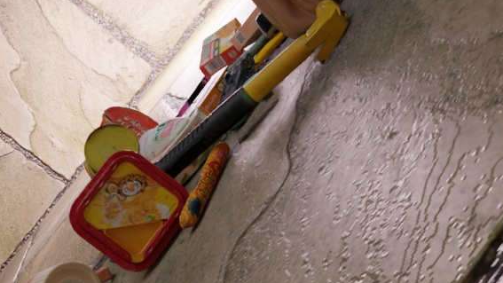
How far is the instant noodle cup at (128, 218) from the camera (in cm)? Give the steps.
Opposite edges: (159, 168), (98, 250)
True size ≈ 12.2 cm
Apparent size = √((159 − 98)² + (250 − 168)²) = 102 px
Focal length ≈ 810 px
Distance = focal length × true size ÷ apparent size = 810 × 12.2 ÷ 102 = 96.9 cm
